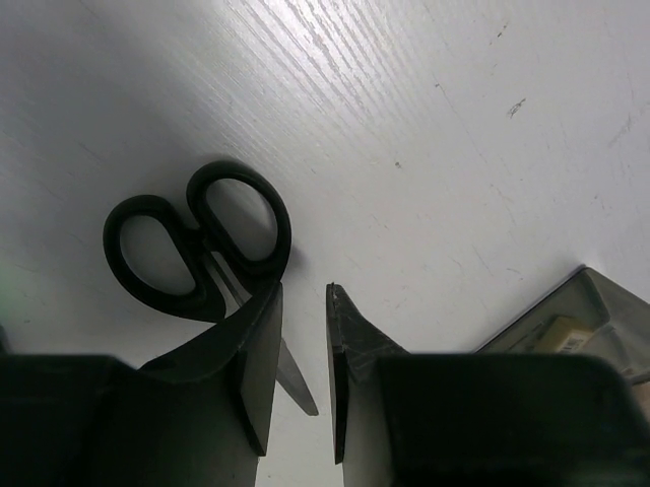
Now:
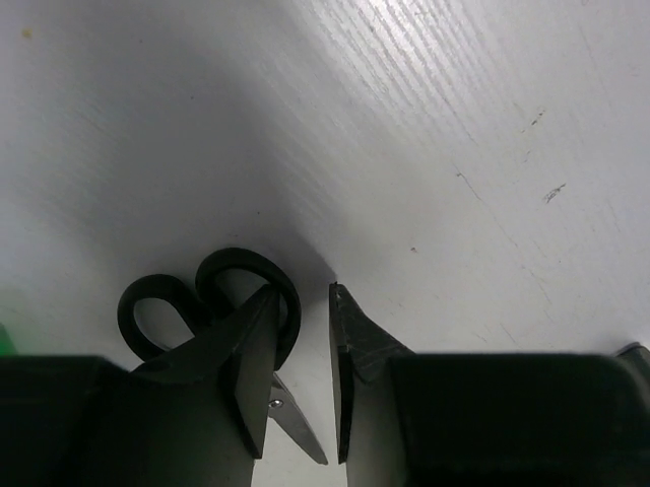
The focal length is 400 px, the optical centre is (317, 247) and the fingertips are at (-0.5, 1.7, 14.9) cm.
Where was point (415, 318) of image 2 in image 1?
[400, 241]
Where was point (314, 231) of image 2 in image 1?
[305, 141]
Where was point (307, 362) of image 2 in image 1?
[298, 293]
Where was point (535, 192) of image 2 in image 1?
[501, 106]
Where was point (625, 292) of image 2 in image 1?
[573, 212]
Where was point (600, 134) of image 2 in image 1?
[552, 49]
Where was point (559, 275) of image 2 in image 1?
[521, 194]
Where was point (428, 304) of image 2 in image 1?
[410, 225]
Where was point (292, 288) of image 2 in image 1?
[282, 206]
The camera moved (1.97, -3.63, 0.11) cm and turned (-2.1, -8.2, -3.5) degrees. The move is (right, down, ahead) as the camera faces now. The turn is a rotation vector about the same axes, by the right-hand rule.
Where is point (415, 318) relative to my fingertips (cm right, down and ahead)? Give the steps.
In image 1: (400, 241)
Lens distortion: small
Without the rotation = (400, 241) rotated by (2.1, 8.2, 3.5) degrees = (463, 233)
Shift in y = 233 - 318 = -85 px
Pixels from centre = 233 - 247 = -14 px
Depth = (focal length * move down - pixels from centre * move ahead) / shift = (400 * (-3.63) - (-14) * 0.11) / (-85) = (-1452 - (-1.54)) / (-85) = -1450.46 / (-85) = 17.1 cm
Right of the camera = (x - centre x) * depth / focal length = (415 - 317) * 17.1 / 400 = 4.2 cm
Down from the camera = (y - centre y) * depth / focal length = (318 - 247) * 17.1 / 400 = 3.0 cm
From the fingertips = (right, down, depth) - fingertips = (4.2, 3.0, 17.1) - (-0.5, 1.7, 14.9) = (4.7, 1.3, 2.2) cm
Is that point where the fingertips would close? no
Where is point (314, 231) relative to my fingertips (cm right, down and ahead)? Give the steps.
In image 1: (305, 141)
Lens distortion: small
Without the rotation = (305, 141) rotated by (2.1, 8.2, 3.5) degrees = (370, 126)
Shift in y = 126 - 231 = -105 px
Pixels from centre = 126 - 247 = -121 px
Depth = (focal length * move down - pixels from centre * move ahead) / shift = (400 * (-3.63) - (-121) * 0.11) / (-105) = (-1452 - (-13.31)) / (-105) = -1438.69 / (-105) = 13.7 cm
Right of the camera = (x - centre x) * depth / focal length = (314 - 317) * 13.7 / 400 = -0.1 cm
Down from the camera = (y - centre y) * depth / focal length = (231 - 247) * 13.7 / 400 = -0.5 cm
From the fingertips = (right, down, depth) - fingertips = (-0.1, -0.5, 13.7) - (-0.5, 1.7, 14.9) = (0.4, -2.2, -1.2) cm
Is that point where the fingertips would close? no
